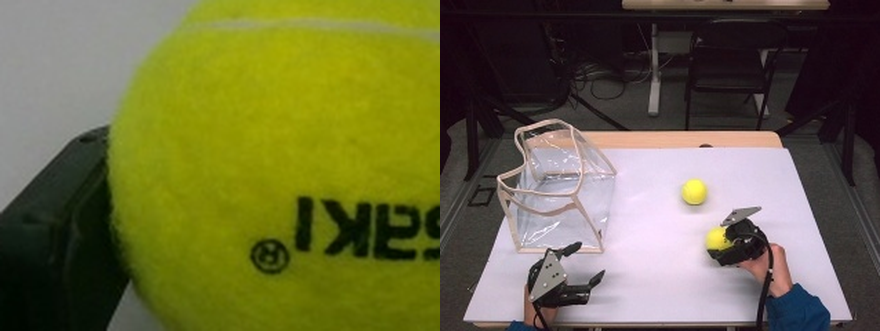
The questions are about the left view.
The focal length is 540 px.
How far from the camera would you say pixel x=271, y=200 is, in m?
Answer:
about 0.058 meters
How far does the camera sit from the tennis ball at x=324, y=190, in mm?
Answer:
about 57 millimeters
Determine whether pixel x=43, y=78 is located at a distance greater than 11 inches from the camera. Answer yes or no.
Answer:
no
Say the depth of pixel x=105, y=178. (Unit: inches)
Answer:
about 3.2 inches
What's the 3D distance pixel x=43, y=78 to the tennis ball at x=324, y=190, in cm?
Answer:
about 9.9 centimeters
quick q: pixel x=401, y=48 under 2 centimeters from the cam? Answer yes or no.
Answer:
no
